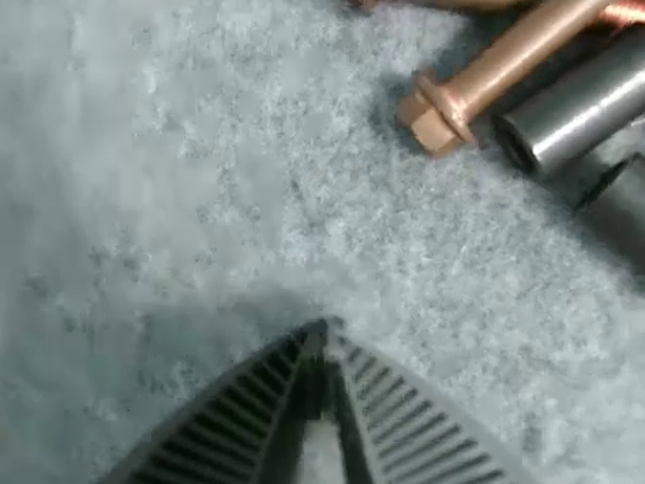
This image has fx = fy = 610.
(1) I need the actual distance from point (x=303, y=195) to point (x=112, y=66), not the on-screen one. [cm] Tell me briefly.
Solution: Point (x=303, y=195) and point (x=112, y=66) are 5.1 centimetres apart.
(2) I need the actual distance from point (x=37, y=38) to point (x=374, y=271), not the on-screen one. [cm] Tell me briefly.
Solution: Point (x=37, y=38) and point (x=374, y=271) are 8.9 centimetres apart.
(3) I need the actual distance from point (x=435, y=479) to point (x=281, y=247), not the on-screen one. [cm] Tell me briefly.
Solution: Point (x=435, y=479) and point (x=281, y=247) are 6.0 centimetres apart.
(4) Find the distance between point (x=374, y=271) and the camera. [cm] Tell me briefly.
Solution: Point (x=374, y=271) appears at a camera distance of 12.6 centimetres.
(5) So how far away from us is point (x=435, y=479) in this picture (cm)? Tell me briefly.
Solution: The distance from the camera to point (x=435, y=479) is 8.5 centimetres.
(6) For this image, is the camera closer to point (x=37, y=38) or not, when compared with point (x=614, y=40)?
Solution: no
